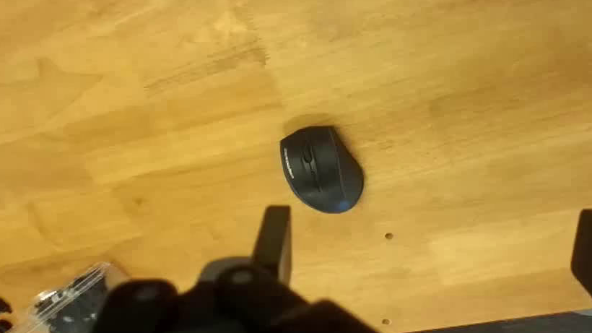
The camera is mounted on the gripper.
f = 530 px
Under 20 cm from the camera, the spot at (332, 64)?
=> no
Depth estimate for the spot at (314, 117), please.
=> 51.6 cm
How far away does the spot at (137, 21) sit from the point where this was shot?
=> 49.8 cm
